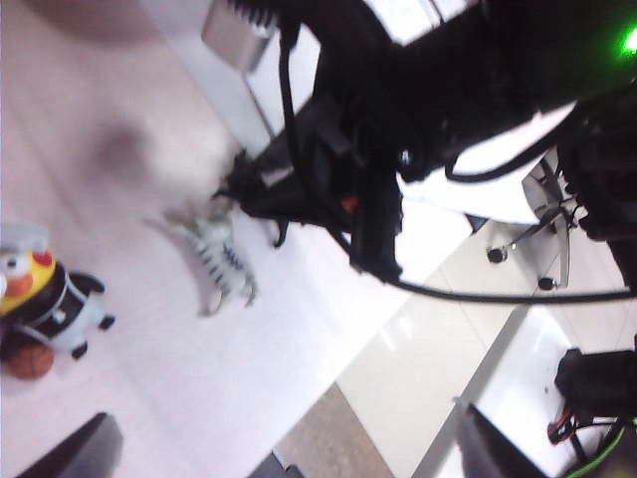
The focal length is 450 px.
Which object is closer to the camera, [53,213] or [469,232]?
[53,213]

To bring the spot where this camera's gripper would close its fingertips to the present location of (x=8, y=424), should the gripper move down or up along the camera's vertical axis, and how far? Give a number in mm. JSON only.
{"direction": "down", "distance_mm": 35}

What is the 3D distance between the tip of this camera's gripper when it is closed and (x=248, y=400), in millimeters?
159

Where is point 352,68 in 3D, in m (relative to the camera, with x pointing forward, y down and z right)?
(0.182, -0.069, 0.010)

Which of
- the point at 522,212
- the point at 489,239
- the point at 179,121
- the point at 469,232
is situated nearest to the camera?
the point at 179,121

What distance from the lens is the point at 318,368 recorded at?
0.902 ft

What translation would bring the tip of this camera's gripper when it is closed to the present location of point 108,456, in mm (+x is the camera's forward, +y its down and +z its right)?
(-4, 6, -35)

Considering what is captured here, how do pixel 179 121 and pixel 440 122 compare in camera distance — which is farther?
pixel 179 121

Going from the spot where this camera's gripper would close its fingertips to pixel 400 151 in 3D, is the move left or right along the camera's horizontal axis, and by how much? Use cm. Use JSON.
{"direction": "right", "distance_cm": 4.2}

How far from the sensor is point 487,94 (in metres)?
0.174

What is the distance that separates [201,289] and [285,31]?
0.443 feet

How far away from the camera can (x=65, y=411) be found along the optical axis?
0.192m

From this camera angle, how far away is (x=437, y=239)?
1.245 ft

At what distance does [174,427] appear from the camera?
0.712 feet

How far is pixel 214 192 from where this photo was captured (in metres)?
0.263

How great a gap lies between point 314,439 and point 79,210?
99.5cm

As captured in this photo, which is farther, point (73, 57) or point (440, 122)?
point (73, 57)

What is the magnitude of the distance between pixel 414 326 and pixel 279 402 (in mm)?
1173

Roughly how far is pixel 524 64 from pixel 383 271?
0.091 meters

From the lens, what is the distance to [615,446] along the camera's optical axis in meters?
0.441

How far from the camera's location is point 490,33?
0.165m

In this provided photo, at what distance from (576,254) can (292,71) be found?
2.138m

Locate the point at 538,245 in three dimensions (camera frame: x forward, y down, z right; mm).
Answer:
(1930, 22, 901)

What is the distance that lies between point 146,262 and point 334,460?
40.21 inches

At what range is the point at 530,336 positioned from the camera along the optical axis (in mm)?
429

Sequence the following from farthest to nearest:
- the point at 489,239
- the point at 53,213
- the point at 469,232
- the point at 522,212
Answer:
the point at 489,239, the point at 522,212, the point at 469,232, the point at 53,213

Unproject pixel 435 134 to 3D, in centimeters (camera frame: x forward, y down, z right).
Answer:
(19.2, -4.5, 4.6)
